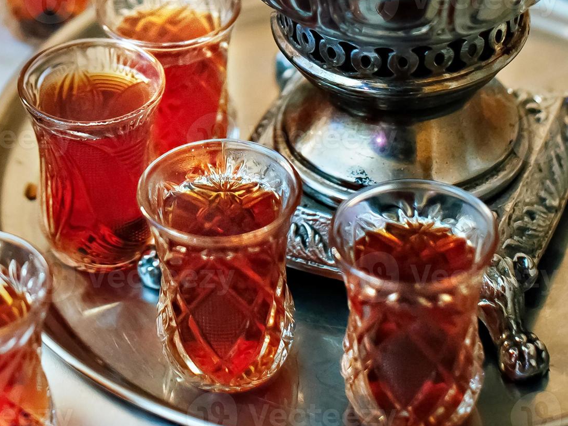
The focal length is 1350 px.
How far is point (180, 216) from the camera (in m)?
0.51
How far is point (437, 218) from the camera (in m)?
0.49
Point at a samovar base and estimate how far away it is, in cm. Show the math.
Position in the image: (398, 141)
Opposite edges: (272, 138), (526, 146)
Apparent size = sqrt((526 - 272)^2 + (146 - 138)^2) = 254 px
True size: about 10.4 cm
Depth = focal length * true size / apparent size = 1350 * 10.4 / 254 = 55.3 cm
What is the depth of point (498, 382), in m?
0.51
